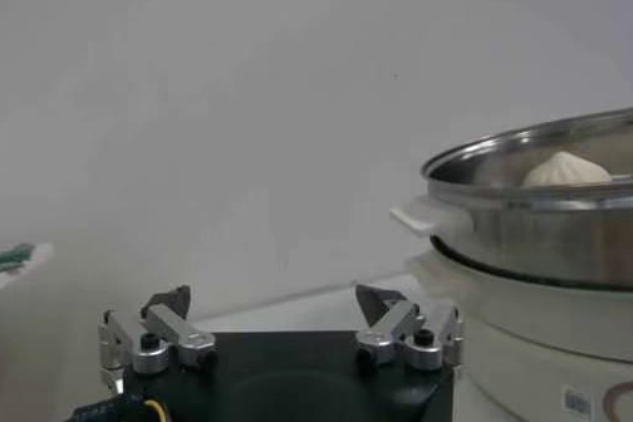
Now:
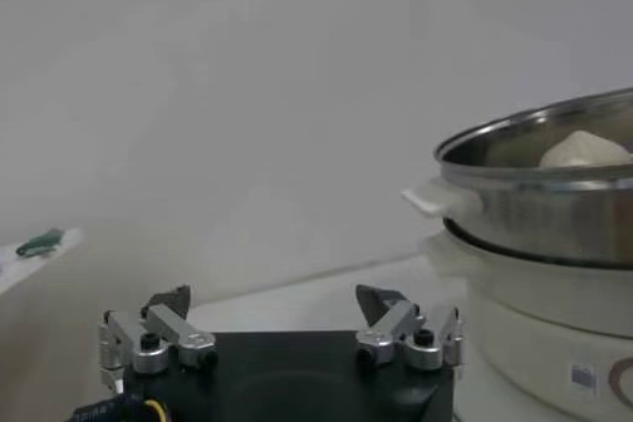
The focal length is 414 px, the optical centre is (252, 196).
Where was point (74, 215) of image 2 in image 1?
[48, 228]
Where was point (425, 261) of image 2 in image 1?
[412, 280]
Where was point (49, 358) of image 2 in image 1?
[16, 380]
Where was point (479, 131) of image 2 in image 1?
[465, 149]
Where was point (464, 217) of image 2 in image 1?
[453, 236]
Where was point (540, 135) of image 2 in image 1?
[524, 155]
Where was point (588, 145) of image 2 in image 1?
[570, 166]
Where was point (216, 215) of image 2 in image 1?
[197, 231]
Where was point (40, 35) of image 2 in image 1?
[19, 42]
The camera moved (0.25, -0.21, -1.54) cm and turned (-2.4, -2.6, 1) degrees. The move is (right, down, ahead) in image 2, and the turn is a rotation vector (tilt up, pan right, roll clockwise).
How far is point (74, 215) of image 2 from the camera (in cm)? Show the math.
Match in image 1: (48, 228)
Lens distortion: small
With the camera's turn undone = (48, 228) rotated by (2.4, 2.6, -1) degrees = (72, 213)
Shift in x = 72 - 74 = -2 px, too small to triangulate
Depth by eye ~ 71.9 cm
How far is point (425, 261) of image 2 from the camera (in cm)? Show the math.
Match in image 1: (412, 280)
Lens distortion: small
With the camera's turn undone = (412, 280) rotated by (2.4, 2.6, -1) degrees = (434, 261)
Shift in x = 434 - 425 = 9 px, too small to triangulate
Depth by eye ~ 66.1 cm
